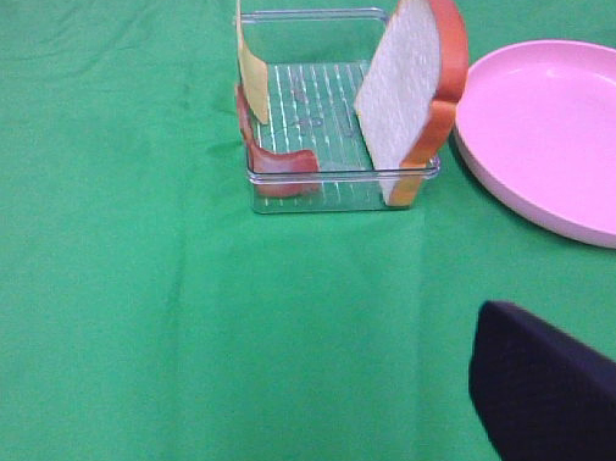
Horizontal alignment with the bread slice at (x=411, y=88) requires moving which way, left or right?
Right.
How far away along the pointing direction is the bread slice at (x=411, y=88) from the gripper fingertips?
29.9 cm.
